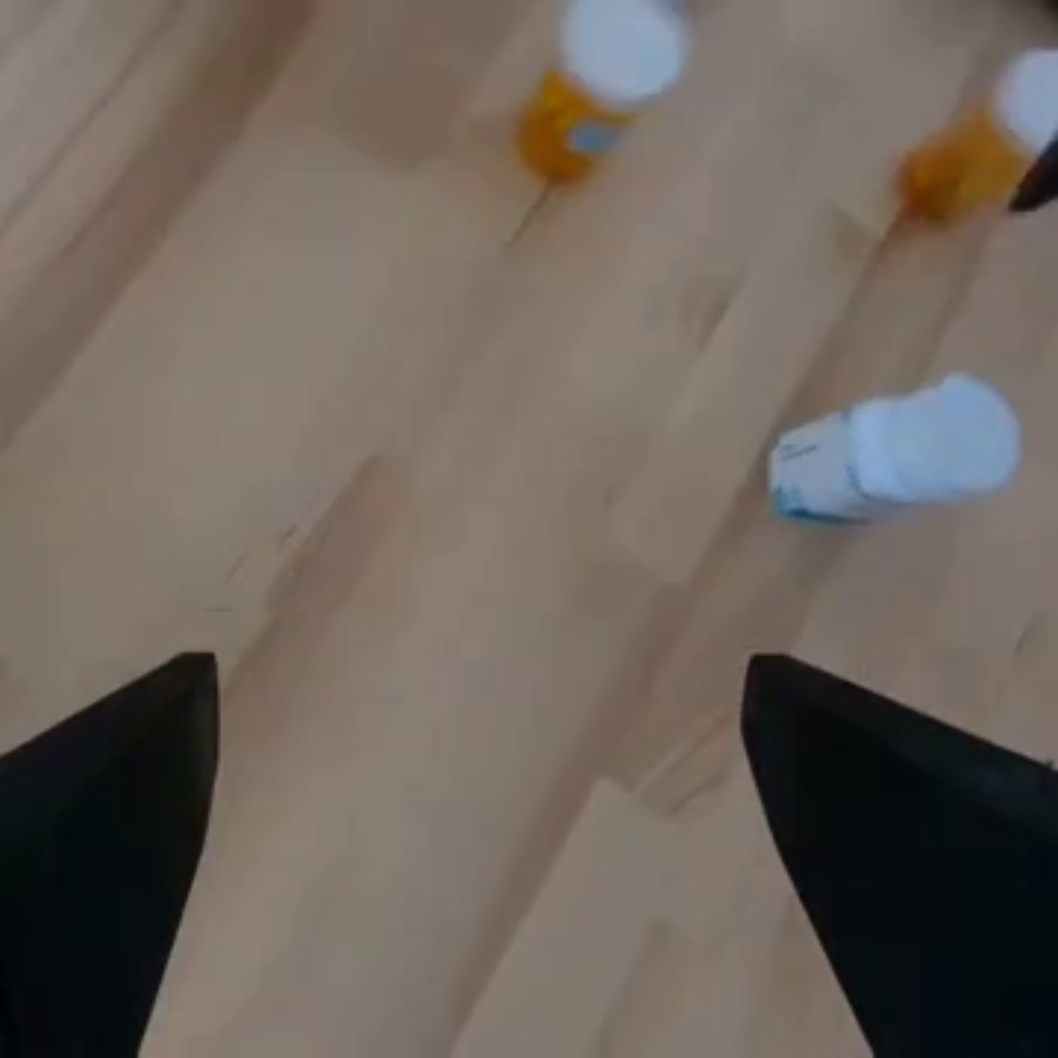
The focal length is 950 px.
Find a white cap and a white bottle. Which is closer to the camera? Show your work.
White cap: at (1053, 77), depth ≈ 37.0 cm
White bottle: at (915, 451), depth ≈ 31.9 cm
Comparison: 31.9 < 37.0
Closer: white bottle
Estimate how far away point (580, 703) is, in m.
0.37
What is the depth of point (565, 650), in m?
0.37
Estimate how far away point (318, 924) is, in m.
0.34
